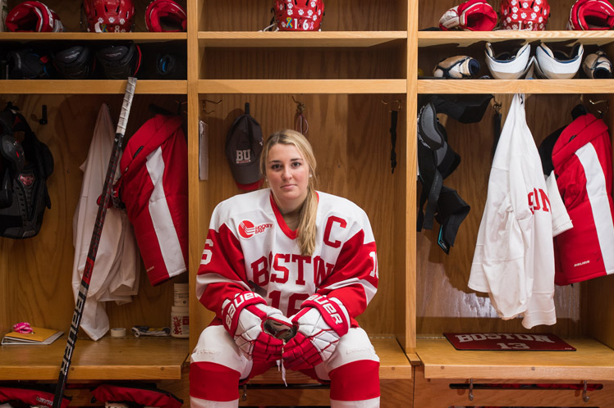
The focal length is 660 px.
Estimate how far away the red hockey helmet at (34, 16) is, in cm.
248.0
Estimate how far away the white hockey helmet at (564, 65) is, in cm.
243.9
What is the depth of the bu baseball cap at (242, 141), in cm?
268.4
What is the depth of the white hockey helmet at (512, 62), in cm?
243.2
